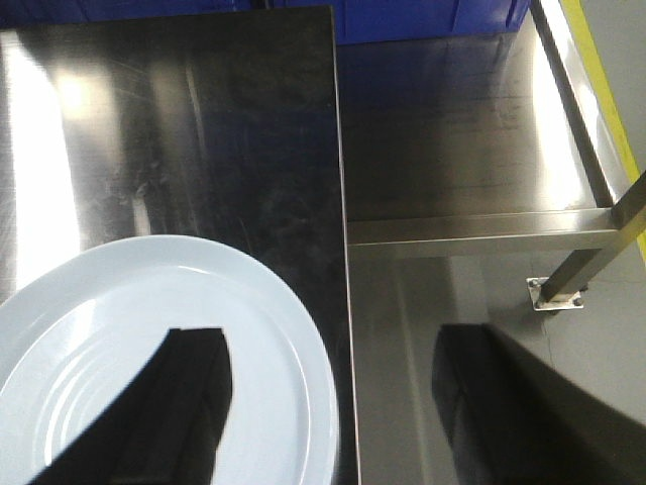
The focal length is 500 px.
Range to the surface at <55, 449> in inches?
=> The surface at <55, 449> sits 9.3 inches from the camera.
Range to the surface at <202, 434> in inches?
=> The surface at <202, 434> sits 3.6 inches from the camera.
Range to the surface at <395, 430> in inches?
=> The surface at <395, 430> sits 40.1 inches from the camera.
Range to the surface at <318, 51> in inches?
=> The surface at <318, 51> sits 14.3 inches from the camera.
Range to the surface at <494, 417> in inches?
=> The surface at <494, 417> sits 3.4 inches from the camera.
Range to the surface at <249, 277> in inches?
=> The surface at <249, 277> sits 10.2 inches from the camera.
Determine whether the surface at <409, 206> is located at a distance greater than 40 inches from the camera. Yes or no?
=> no
